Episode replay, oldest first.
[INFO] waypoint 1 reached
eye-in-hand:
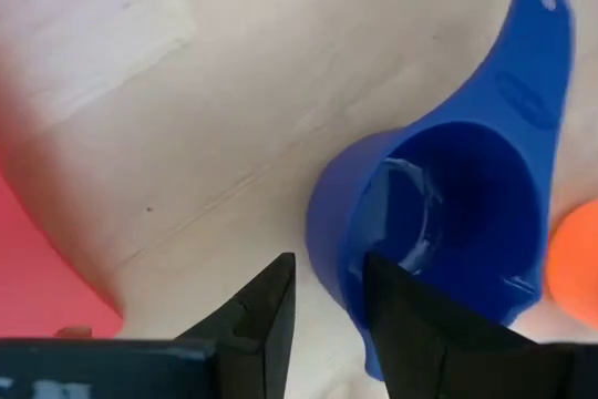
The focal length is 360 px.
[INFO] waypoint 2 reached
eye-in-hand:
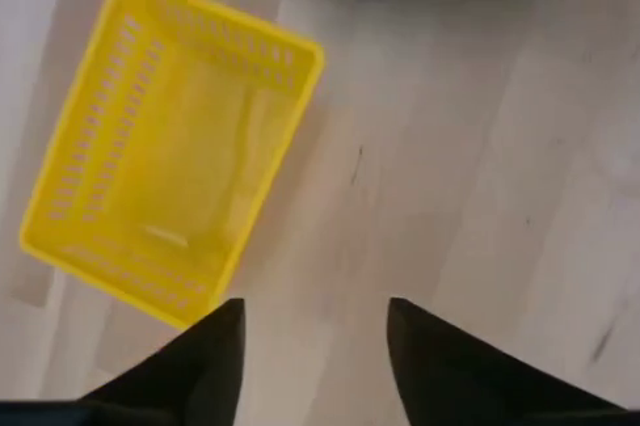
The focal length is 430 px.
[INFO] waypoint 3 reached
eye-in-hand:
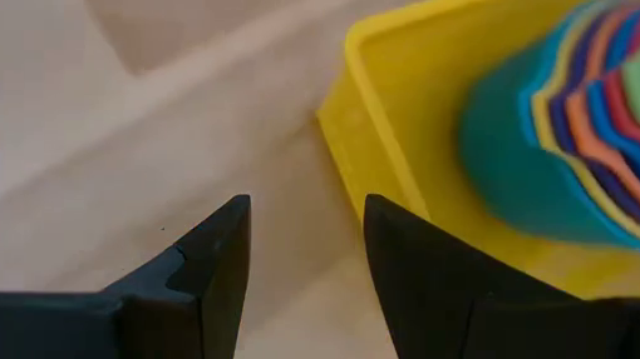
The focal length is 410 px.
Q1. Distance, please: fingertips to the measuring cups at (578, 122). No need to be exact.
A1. roughly 8 cm

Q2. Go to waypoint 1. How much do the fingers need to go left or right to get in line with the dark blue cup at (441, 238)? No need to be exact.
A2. 5 cm to the right

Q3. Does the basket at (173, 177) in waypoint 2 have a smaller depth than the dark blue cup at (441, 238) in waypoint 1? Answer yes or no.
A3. no

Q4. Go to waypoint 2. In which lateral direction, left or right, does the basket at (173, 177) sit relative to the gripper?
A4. left

